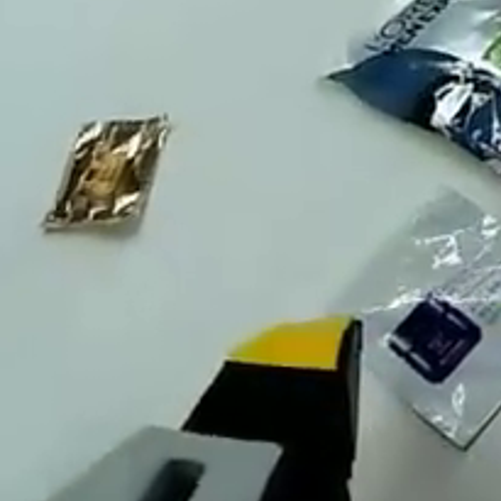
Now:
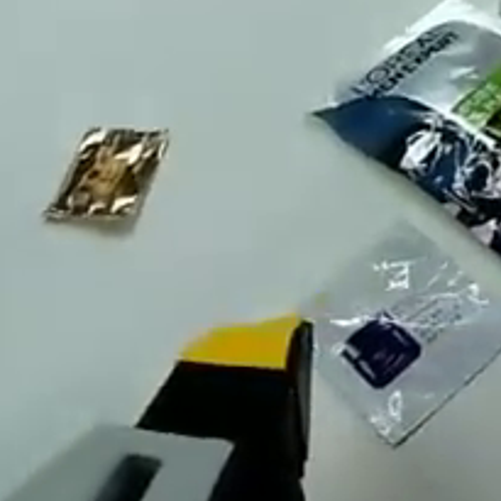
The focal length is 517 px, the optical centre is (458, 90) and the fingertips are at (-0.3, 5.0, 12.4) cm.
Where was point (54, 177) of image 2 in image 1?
[52, 184]
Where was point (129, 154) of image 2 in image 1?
[127, 146]
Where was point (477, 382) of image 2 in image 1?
out of view
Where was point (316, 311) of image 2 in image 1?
[359, 300]
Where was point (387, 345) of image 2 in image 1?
[442, 331]
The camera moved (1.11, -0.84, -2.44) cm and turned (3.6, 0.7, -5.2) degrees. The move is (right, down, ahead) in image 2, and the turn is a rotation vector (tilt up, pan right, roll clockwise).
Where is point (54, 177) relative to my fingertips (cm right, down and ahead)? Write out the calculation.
Match in image 1: (52, 184)
Lens distortion: too large to triangulate
Depth by eye ≈ 22.0 cm
Right of the camera ≈ -22.5 cm
Down from the camera ≈ 4.8 cm
From the fingertips = (right, down, depth) - fingertips = (-22.5, 4.8, 22.0) - (-0.3, 5.0, 12.4) = (-22.2, -0.2, 9.6) cm
Would the fingertips close on that exact spot? no
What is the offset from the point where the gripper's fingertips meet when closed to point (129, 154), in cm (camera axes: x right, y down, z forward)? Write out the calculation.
Match in image 1: (127, 146)
Lens distortion: too large to triangulate
Depth by eye ≈ 23.2 cm
Right of the camera ≈ -17.4 cm
Down from the camera ≈ 3.4 cm
From the fingertips = (right, down, depth) - fingertips = (-17.4, 3.4, 23.2) - (-0.3, 5.0, 12.4) = (-17.1, -1.6, 10.8) cm
Would the fingertips close on that exact spot? no
